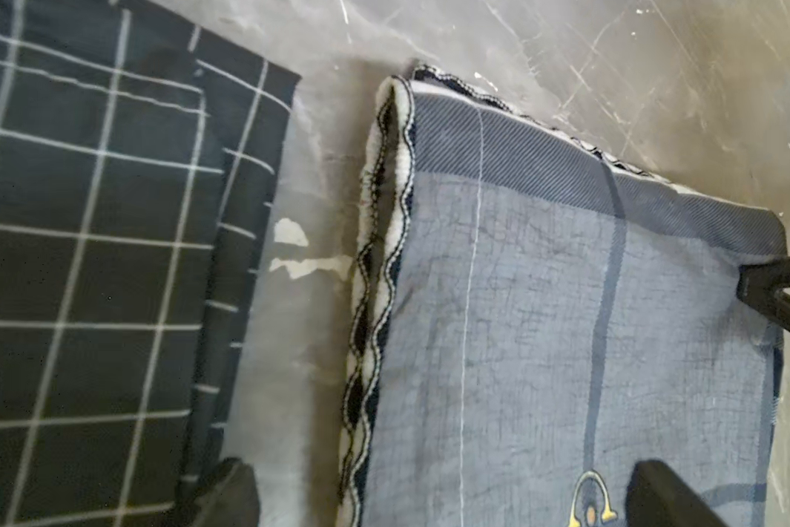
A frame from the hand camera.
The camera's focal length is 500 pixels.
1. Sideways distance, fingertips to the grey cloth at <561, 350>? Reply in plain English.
Relative to the jaws, the side-to-side position of the grey cloth at <561, 350> is 1.8 inches to the right.
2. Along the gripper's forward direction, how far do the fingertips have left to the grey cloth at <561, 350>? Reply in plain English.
The axial distance from the jaws to the grey cloth at <561, 350> is 2.9 inches.
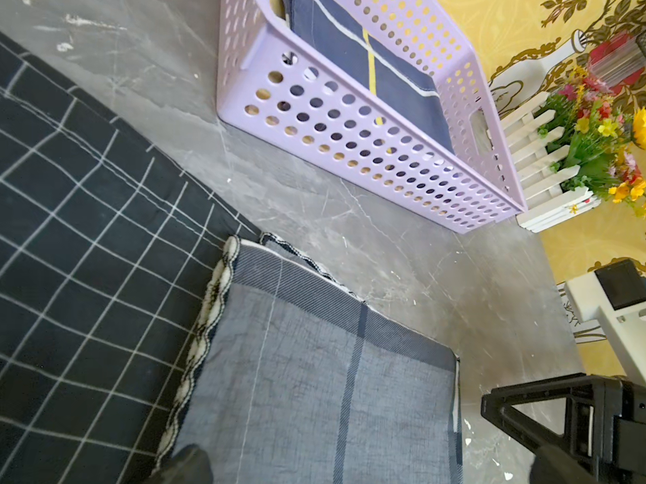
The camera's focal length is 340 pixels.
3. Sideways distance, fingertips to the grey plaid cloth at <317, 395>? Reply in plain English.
Relative to the jaws, the side-to-side position of the grey plaid cloth at <317, 395> is 1.1 inches to the left.
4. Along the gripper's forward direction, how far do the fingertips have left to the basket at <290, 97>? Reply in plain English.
The axial distance from the jaws to the basket at <290, 97> is 6.9 inches.
